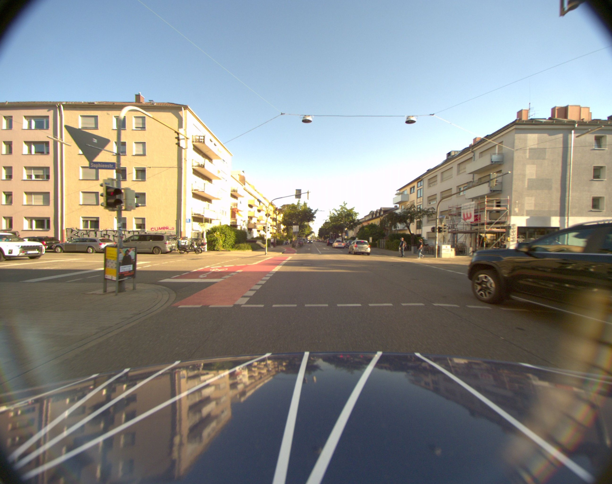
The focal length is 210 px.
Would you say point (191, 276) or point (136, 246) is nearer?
point (191, 276)

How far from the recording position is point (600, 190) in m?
19.8

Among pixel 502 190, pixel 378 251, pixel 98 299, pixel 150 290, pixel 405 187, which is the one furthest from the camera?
pixel 405 187

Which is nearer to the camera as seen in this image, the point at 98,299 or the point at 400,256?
the point at 98,299

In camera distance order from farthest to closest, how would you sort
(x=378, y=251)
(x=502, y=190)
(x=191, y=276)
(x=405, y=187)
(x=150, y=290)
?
(x=405, y=187), (x=378, y=251), (x=502, y=190), (x=191, y=276), (x=150, y=290)

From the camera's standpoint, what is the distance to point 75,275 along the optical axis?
30.3ft

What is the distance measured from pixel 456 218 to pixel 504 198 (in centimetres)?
707

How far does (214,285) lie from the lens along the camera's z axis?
7392 mm

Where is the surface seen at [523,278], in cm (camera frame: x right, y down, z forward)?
(449, 71, 447)

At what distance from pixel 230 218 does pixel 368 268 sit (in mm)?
30744

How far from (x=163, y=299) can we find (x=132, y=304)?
0.66m

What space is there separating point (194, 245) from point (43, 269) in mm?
9564

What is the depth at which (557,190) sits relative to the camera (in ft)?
65.1

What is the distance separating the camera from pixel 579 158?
1978 centimetres

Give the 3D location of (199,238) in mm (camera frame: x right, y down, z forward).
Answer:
(-11697, -608, 23332)

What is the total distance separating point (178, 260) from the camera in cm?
1530

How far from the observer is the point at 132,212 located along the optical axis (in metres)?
6.00

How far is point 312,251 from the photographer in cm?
2722

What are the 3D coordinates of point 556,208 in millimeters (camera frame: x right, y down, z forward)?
(23112, -3312, 19902)

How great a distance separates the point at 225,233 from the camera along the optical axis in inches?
975

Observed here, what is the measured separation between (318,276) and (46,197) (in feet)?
110

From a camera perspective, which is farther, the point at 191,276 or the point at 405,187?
the point at 405,187

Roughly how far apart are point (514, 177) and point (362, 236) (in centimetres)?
2796
